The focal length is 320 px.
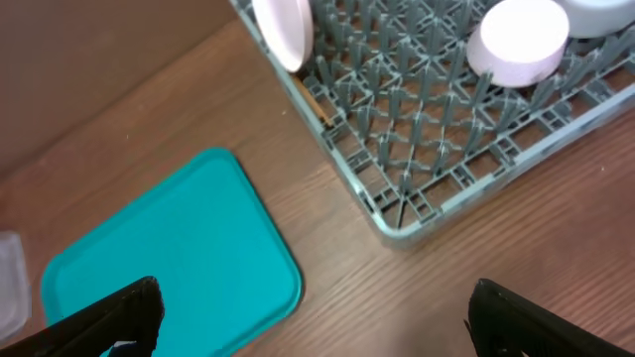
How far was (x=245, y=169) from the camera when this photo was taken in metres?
0.547

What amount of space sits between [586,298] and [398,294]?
22.0cm

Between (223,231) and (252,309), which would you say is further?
(223,231)

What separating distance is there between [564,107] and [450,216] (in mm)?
220

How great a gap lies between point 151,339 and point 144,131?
0.624 m

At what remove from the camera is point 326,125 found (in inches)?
19.97

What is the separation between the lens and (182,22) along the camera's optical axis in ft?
1.975

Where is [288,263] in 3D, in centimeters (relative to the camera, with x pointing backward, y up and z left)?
(-47.7, -12.8, 3.9)

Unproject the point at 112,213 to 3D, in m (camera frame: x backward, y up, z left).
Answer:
(-0.590, -0.068, 0.373)

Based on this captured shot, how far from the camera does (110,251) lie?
563mm

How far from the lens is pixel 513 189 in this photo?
0.436 metres

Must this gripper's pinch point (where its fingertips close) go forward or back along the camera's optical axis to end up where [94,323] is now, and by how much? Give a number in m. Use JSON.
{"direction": "back", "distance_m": 0.027}

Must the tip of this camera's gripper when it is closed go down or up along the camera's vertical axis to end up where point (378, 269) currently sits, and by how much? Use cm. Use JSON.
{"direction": "down", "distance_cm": 9.4}

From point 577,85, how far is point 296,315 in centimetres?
50.4

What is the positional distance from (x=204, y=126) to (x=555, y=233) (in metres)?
0.569

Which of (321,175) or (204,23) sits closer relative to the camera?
(321,175)

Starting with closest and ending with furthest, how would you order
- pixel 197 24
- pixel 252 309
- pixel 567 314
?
1. pixel 567 314
2. pixel 252 309
3. pixel 197 24

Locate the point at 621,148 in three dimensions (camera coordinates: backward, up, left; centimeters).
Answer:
(-41.8, 3.8, -40.2)

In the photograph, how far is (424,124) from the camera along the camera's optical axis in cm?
48.5

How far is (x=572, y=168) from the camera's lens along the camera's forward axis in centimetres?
42.5

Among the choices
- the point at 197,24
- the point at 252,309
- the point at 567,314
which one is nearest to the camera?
the point at 567,314

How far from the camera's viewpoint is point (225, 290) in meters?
0.493

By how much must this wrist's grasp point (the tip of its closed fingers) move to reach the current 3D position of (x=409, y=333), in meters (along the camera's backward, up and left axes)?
(-0.324, -0.170, -0.124)

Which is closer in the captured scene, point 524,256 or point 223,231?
point 524,256

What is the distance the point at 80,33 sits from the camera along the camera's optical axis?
529 mm

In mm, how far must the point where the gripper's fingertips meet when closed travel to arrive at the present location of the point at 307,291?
393

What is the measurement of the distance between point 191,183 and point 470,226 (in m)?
0.449
